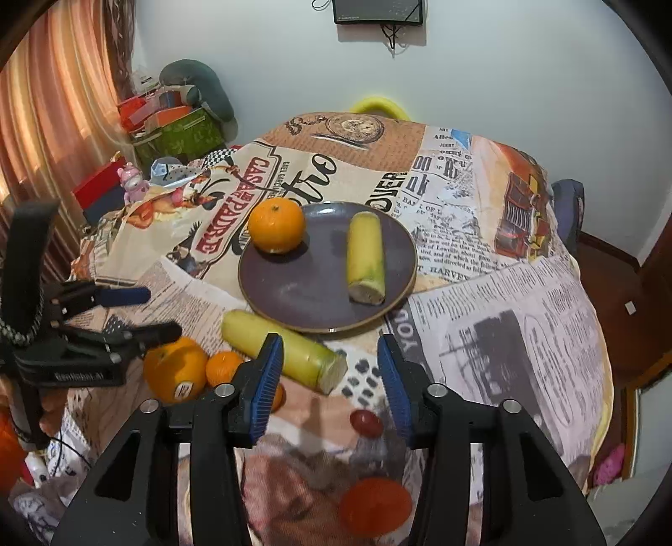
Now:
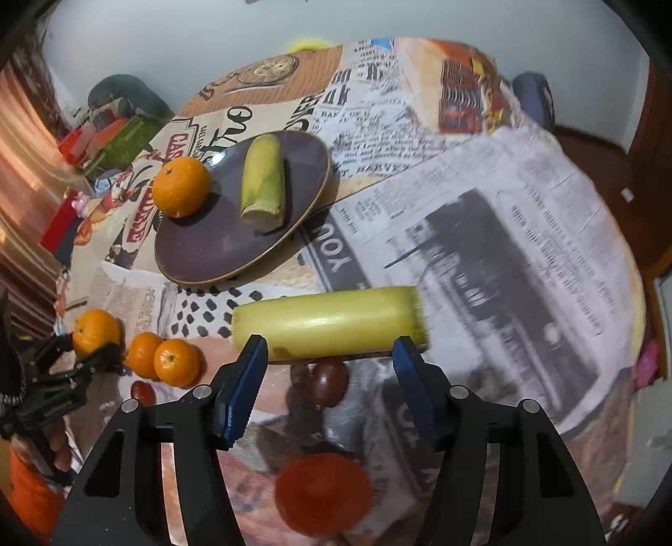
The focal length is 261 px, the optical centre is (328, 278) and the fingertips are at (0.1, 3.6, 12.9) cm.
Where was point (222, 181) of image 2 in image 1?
[310, 232]
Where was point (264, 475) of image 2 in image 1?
[321, 492]
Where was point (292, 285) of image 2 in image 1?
[372, 352]
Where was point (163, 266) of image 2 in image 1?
[249, 297]
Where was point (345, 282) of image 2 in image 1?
[412, 360]
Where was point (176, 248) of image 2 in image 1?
[260, 282]
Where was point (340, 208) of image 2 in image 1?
[416, 301]
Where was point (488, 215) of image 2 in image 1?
[515, 332]
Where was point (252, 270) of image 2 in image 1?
[343, 332]
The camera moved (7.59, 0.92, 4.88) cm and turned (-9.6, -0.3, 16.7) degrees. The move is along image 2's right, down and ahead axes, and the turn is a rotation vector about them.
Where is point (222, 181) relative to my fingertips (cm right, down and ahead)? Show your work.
In image 1: (310, 232)
Lens distortion: too large to triangulate
Estimated depth ≈ 25.6 cm
Right of the camera ≈ -11.7 cm
Down from the camera ≈ -10.7 cm
Offset = (right, down, depth) - fingertips = (-11.7, -10.7, 25.6) - (0.1, 3.6, 12.9) = (-11.8, -14.3, 12.7) cm
Is that point where the fingertips would close? no
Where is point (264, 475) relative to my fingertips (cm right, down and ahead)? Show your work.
In image 1: (321, 492)
Lens distortion: too large to triangulate
Estimated depth ≈ 11.8 cm
Right of the camera ≈ -3.8 cm
Down from the camera ≈ 11.7 cm
Offset = (right, down, depth) - fingertips = (-3.8, 11.7, 11.8) - (0.1, 3.6, 12.9) = (-3.9, 8.1, -1.1) cm
Is that point where the fingertips would close? no
